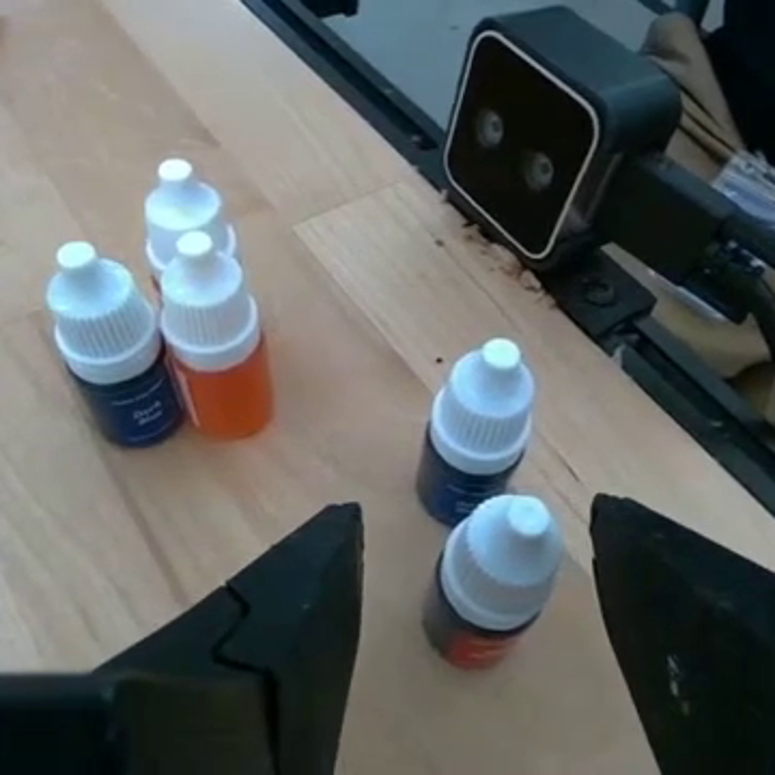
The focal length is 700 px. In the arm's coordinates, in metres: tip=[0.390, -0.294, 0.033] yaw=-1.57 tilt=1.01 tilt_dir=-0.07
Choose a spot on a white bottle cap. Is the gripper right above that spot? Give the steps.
White bottle cap: pixel (97, 308)
Going straight down, the gripper lands at: (472, 517)
Offset right in the picture: about -0.063 m
Offset up in the picture: about 0.031 m
Picture right, in the arm's axes = (cos(yaw), sin(yaw)) = (cos(-1.57), sin(-1.57)) = (0.001, -1.000)
Picture up, in the arm's axes = (-sin(yaw), cos(yaw)) = (1.000, 0.001)
Move = offset right * picture right + offset up * picture up = -0.063 * (0.001, -1.000) + 0.031 * (1.000, 0.001) = (0.031, 0.063) m
New position = tip + move = (0.390, -0.294) + (0.031, 0.063) = (0.421, -0.231) m
Distance to move = sqrt(0.031^2 + 0.063^2) = 0.070 m
Lined up (within 0.02 m)? 0.070 >= 0.02, so no
